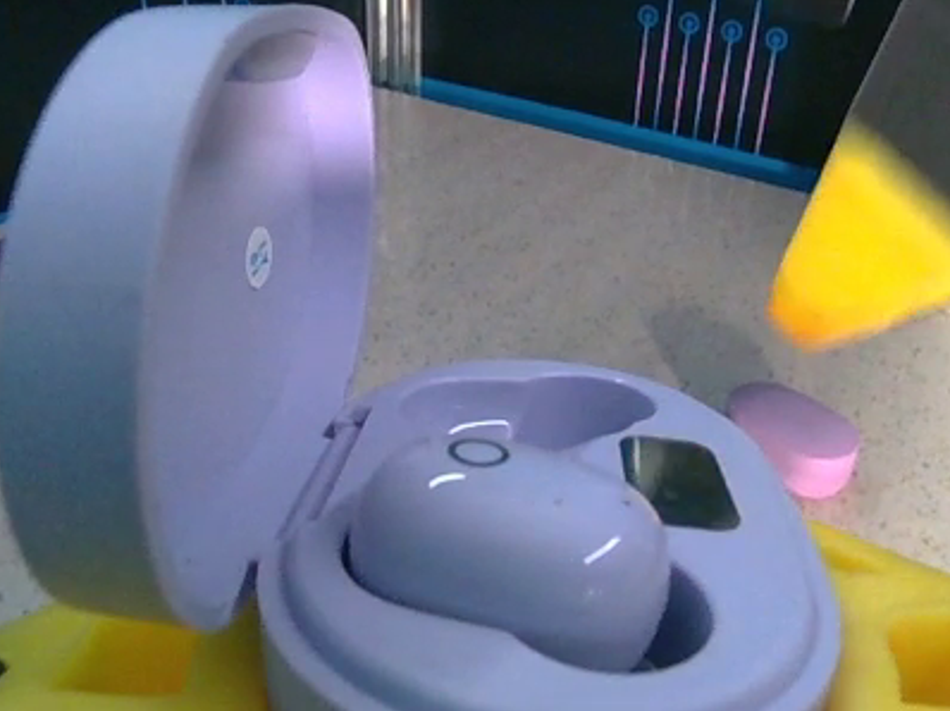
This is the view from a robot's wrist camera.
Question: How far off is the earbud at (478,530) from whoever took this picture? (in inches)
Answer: Depth: 2.2 inches.

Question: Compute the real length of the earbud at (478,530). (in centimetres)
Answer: It's about 2.0 centimetres long.

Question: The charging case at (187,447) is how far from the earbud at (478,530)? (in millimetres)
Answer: 21 millimetres or so.

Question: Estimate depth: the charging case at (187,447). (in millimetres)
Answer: Somewhere near 62 millimetres.

